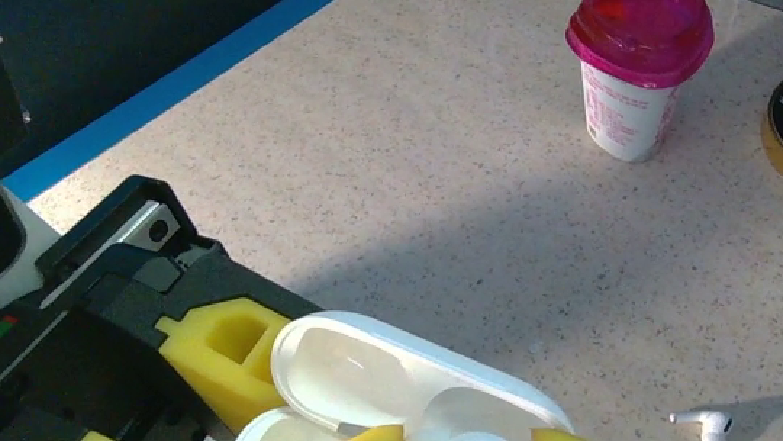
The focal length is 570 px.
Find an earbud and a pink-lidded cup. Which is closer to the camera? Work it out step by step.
Earbud: at (717, 424), depth ≈ 31.5 cm
Pink-lidded cup: at (640, 34), depth ≈ 36.9 cm
Compare the depths: 31.5 < 36.9
Answer: earbud
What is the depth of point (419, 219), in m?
0.45
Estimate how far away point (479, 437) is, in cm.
8.6
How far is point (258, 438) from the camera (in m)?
0.11
